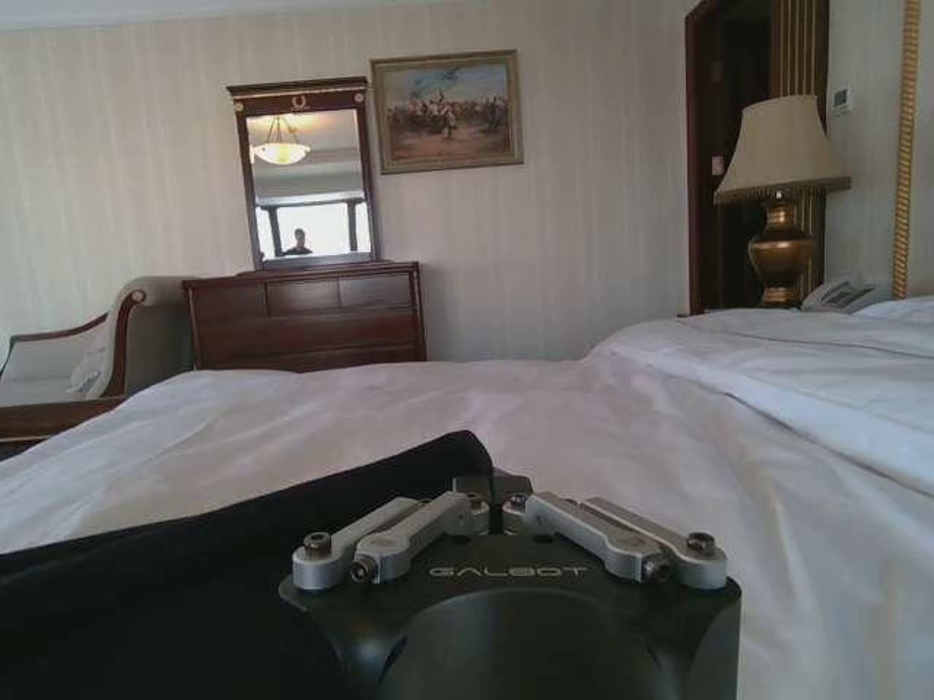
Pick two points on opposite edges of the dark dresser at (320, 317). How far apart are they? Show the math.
Physical size ≈ 112.5 cm
Endpoints: (194, 328), (420, 310)
Size in the image = √((420 − 194)² + (328 − 310)²) = 227 px
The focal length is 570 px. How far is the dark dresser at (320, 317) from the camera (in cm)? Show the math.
Depth = focal length × physical size ÷ size in the image = 570 × 112.5 ÷ 227 = 282.5 cm
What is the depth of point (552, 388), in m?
0.952
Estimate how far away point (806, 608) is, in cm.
34.1
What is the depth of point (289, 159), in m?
3.125
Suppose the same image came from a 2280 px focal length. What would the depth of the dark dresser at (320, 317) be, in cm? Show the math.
Depth = focal length × physical size ÷ size in the image = 2280 × 112.5 ÷ 227 = 1130.0 cm
